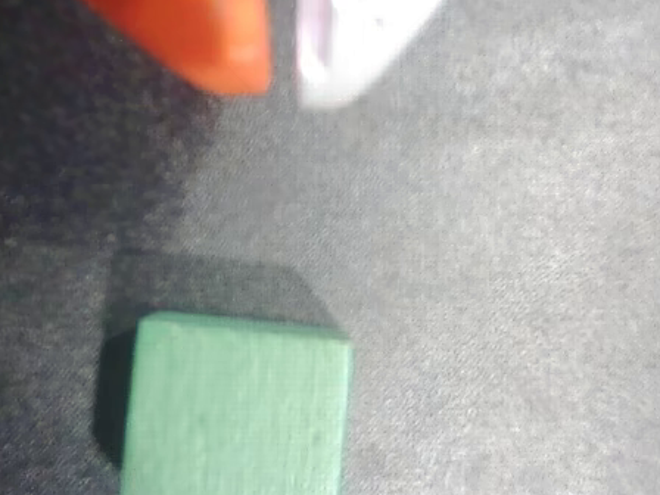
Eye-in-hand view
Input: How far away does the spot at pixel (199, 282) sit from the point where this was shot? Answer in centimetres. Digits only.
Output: 12.8
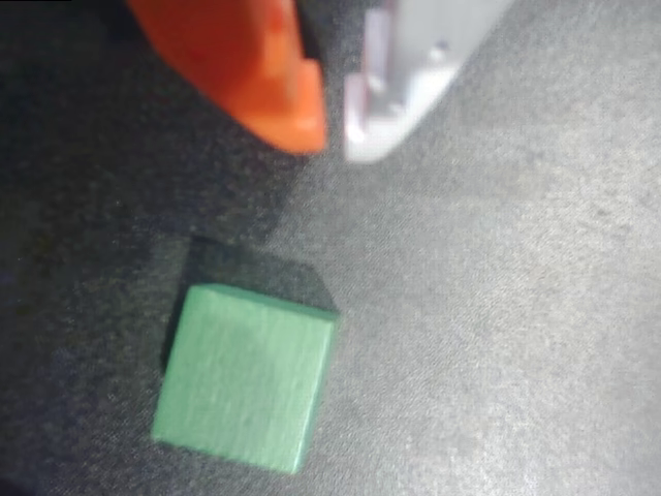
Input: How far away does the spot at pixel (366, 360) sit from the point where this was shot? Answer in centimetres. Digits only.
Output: 11.3
